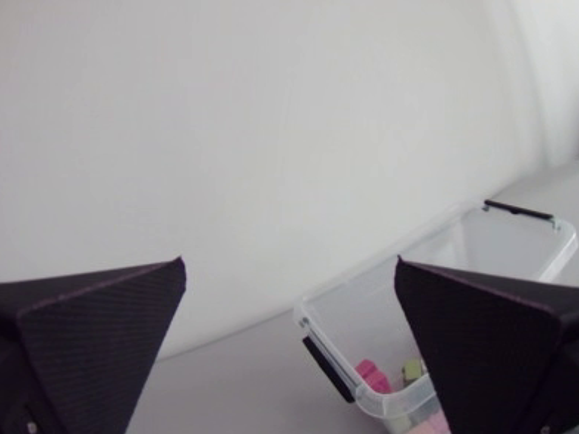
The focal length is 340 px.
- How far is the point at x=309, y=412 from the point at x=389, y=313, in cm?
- 17.6 cm
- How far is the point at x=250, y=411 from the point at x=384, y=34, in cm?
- 70.5 cm
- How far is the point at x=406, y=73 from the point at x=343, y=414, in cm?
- 61.6 cm
